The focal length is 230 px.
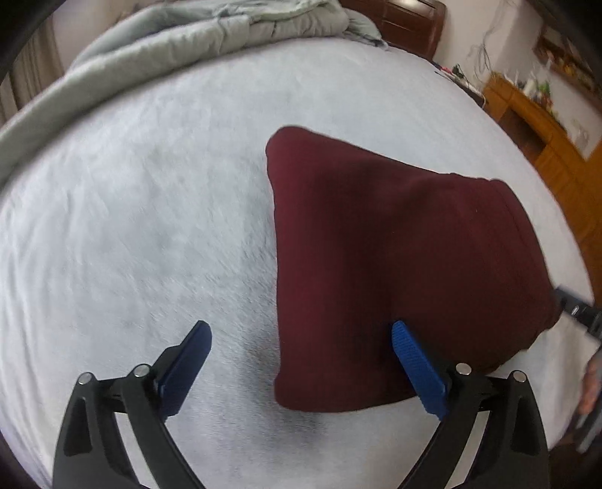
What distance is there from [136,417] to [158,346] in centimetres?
11.2

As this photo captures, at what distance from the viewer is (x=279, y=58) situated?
0.483m

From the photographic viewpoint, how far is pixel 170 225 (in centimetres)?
18.9

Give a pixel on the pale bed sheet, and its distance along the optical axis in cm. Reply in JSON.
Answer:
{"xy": [131, 225], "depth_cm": 18.1}

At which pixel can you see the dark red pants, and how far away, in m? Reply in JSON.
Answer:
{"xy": [395, 263], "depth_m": 0.138}

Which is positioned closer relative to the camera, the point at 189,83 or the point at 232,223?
the point at 232,223

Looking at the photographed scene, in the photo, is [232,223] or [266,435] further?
[232,223]

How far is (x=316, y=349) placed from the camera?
124mm

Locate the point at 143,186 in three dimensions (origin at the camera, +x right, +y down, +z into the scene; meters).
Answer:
(-0.174, -0.078, 0.206)

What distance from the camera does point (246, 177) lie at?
233 millimetres

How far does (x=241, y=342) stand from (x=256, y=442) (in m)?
0.073

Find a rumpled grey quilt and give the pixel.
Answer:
[187, 38]

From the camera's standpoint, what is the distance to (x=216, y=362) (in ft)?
0.455

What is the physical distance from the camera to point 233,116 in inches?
11.67

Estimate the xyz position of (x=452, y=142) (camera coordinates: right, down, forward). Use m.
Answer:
(0.323, -0.240, 0.365)

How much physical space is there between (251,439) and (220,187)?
224 mm

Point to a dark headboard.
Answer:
(406,18)

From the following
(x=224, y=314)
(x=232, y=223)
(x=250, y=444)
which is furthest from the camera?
(x=232, y=223)

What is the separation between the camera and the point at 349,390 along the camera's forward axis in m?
0.115

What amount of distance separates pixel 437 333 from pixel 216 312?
14.9cm

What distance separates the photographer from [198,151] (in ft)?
0.808
